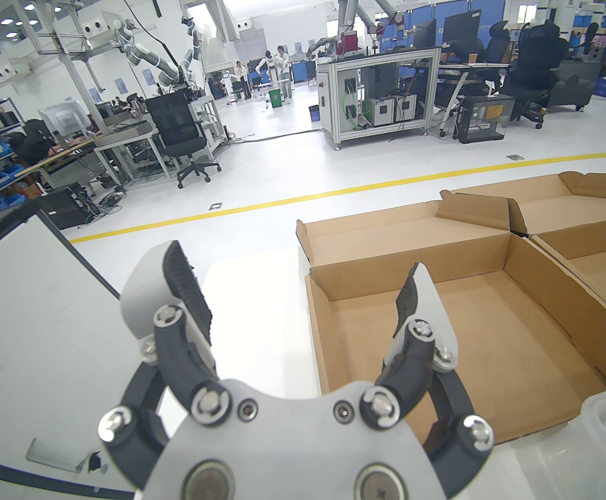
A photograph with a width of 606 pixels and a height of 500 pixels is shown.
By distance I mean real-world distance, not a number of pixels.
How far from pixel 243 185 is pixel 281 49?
4.78 m

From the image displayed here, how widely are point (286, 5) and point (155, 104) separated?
14.456 feet

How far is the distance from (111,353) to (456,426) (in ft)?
2.14

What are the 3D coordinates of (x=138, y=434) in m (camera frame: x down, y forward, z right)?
(0.052, 0.060, -0.045)

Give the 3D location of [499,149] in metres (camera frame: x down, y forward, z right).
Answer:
(-1.116, 2.295, 2.206)

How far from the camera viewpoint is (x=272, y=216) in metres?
2.04

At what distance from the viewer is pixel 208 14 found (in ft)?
14.65

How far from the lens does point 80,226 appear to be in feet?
9.01

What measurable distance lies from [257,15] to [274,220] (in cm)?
611.2

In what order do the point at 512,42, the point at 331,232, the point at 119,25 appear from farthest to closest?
the point at 119,25
the point at 512,42
the point at 331,232

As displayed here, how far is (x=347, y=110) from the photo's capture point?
2833mm

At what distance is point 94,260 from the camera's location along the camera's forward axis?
2.06 metres

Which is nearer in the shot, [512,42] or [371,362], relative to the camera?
[371,362]

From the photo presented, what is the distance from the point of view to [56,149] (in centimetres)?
291.5

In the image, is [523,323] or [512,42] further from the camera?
[512,42]

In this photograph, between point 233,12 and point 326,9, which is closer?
point 326,9

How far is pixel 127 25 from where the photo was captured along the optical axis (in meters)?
2.73

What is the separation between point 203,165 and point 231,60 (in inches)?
174.19

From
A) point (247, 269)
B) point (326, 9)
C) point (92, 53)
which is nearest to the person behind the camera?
point (247, 269)

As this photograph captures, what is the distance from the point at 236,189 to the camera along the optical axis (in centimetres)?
263.6

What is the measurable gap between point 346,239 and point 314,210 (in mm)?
1593

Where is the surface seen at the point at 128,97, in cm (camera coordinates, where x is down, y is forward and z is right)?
(-258.4, 354.5, -278.2)

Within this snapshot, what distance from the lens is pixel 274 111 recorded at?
16.618ft
